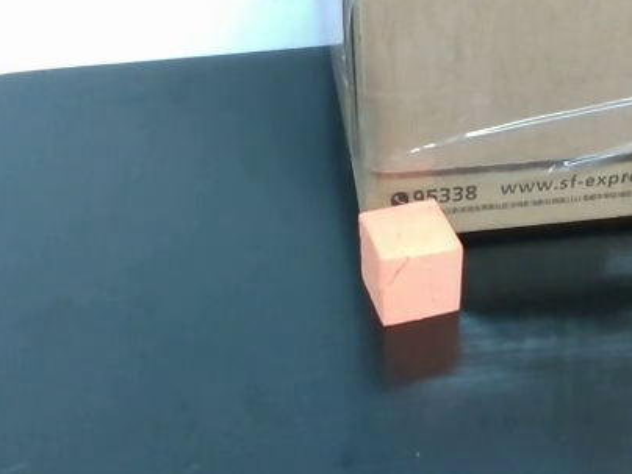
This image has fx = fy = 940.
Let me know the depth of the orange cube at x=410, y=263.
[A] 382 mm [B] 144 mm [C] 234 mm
A
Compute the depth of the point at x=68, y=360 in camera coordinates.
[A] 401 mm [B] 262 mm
A
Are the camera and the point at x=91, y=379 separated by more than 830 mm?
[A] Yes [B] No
B
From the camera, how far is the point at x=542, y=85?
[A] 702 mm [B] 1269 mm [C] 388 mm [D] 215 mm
C
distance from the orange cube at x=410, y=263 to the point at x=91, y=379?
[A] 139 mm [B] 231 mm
A
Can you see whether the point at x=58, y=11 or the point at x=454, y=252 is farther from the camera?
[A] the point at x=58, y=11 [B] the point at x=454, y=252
A
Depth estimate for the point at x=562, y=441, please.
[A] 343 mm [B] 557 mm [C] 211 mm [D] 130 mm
A
